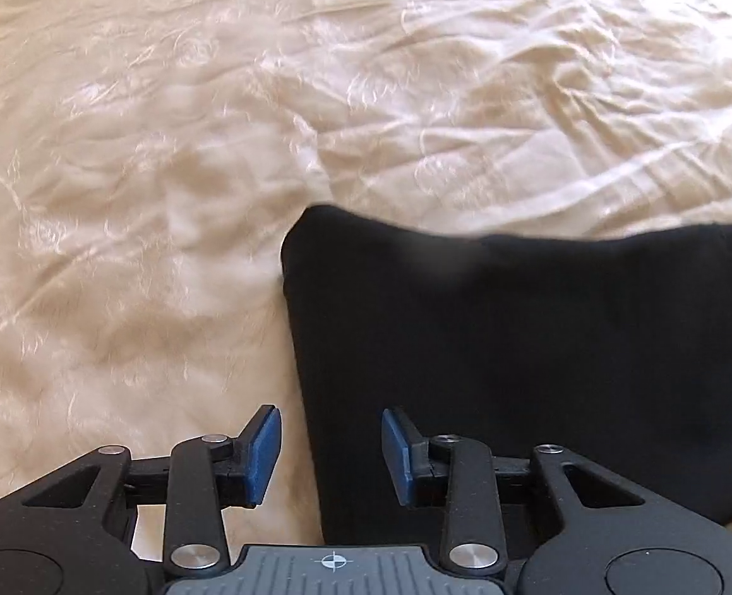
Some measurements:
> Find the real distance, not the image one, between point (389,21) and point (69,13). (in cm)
That's roughly 43.9 centimetres.
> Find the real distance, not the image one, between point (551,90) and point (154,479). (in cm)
That's roughly 34.1 centimetres.
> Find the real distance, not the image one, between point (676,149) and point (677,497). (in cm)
That's roughly 24.3 centimetres.
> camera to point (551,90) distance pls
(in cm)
The depth is 30.3 centimetres.
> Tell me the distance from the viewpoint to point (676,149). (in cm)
27.9 centimetres.
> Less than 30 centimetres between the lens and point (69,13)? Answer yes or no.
No.
